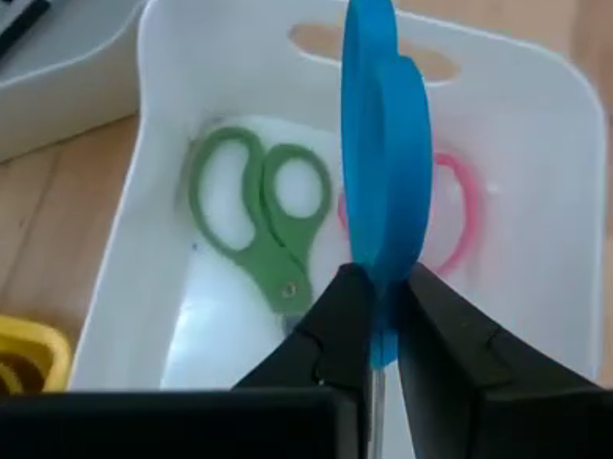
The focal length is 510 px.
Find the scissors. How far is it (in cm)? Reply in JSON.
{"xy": [271, 258], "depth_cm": 20.1}
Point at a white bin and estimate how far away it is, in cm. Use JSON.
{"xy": [181, 329], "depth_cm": 19.1}
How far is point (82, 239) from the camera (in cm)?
19.8
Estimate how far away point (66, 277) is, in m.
0.19
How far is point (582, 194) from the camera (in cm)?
15.0
